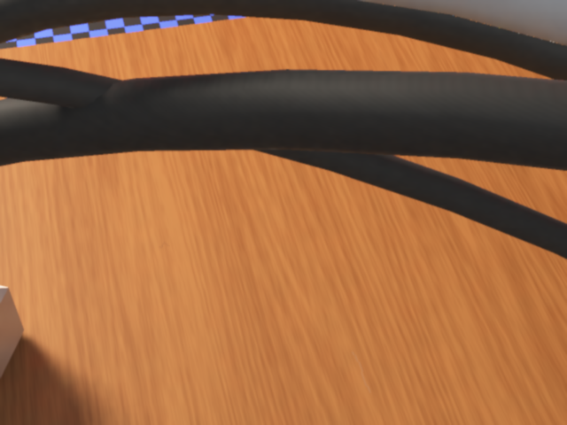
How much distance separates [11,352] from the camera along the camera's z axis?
1.141 ft

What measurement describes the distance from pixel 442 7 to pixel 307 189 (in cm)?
29.2

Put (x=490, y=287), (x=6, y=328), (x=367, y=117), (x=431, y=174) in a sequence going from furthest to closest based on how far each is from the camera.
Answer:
(x=490, y=287)
(x=6, y=328)
(x=431, y=174)
(x=367, y=117)

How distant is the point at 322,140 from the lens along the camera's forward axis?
4.57 inches

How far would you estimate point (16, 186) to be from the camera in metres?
0.41

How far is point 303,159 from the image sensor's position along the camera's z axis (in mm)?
138

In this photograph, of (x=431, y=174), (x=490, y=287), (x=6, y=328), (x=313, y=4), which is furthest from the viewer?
(x=490, y=287)

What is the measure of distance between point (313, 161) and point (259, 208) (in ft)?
0.88

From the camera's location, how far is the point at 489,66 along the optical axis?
477mm

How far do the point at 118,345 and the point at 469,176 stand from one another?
0.627 ft

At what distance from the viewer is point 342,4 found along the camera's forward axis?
19.5 centimetres

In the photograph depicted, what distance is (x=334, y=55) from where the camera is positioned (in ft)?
1.57

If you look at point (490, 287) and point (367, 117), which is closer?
point (367, 117)

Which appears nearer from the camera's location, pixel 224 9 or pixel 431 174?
pixel 431 174

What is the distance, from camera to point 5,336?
0.34m

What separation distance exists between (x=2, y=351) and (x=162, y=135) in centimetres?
24.1

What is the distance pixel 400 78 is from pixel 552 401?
27.3 centimetres

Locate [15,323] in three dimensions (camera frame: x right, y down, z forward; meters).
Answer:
(-0.109, 0.045, 0.345)

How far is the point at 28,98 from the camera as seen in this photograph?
131 mm

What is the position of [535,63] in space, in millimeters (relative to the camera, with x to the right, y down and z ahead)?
(57, -34, 193)

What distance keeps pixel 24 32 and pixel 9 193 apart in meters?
0.20

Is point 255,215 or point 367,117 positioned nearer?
point 367,117

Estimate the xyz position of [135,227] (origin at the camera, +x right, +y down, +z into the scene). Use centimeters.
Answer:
(-6.9, 0.7, 39.5)
